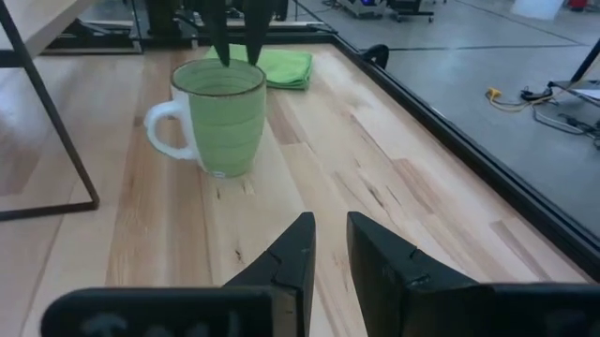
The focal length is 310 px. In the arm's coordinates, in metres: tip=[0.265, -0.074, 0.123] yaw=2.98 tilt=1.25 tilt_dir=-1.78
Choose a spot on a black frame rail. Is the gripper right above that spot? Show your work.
Black frame rail: at (15, 59)
Going straight down, the gripper lands: below the picture
Gap right in the picture ≈ -0.193 m
Gap up in the picture ≈ 0.120 m
Picture right, in the arm's axes = (cos(yaw), sin(yaw)) = (cos(2.98), sin(2.98)) = (-0.987, 0.161)
Picture up, in the arm's axes = (-sin(yaw), cos(yaw)) = (-0.161, -0.987)
Move = gap right × picture right + gap up × picture up = -0.193 × (-0.987, 0.161) + 0.120 × (-0.161, -0.987) = (0.171, -0.150) m
Target = tip + move = (0.265, -0.074) + (0.171, -0.150) = (0.436, -0.224) m
Length of the move = √(0.171² + (-0.150)²) = 0.227 m
Lined up (within 0.02 m)? 0.227 ≥ 0.02, so no
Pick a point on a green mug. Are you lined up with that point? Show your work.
Green mug: at (217, 106)
Going straight down, the gripper lands: below the picture
Gap right in the picture ≈ -0.077 m
Gap up in the picture ≈ 0.167 m
Picture right, in the arm's axes = (cos(yaw), sin(yaw)) = (cos(2.98), sin(2.98)) = (-0.987, 0.161)
Picture up, in the arm's axes = (-sin(yaw), cos(yaw)) = (-0.161, -0.987)
Move = gap right × picture right + gap up × picture up = -0.077 × (-0.987, 0.161) + 0.167 × (-0.161, -0.987) = (0.049, -0.177) m
Target = tip + move = (0.265, -0.074) + (0.049, -0.177) = (0.314, -0.251) m
Length of the move = √(0.049² + (-0.177)²) = 0.184 m
Lined up (within 0.02 m)? 0.184 ≥ 0.02, so no
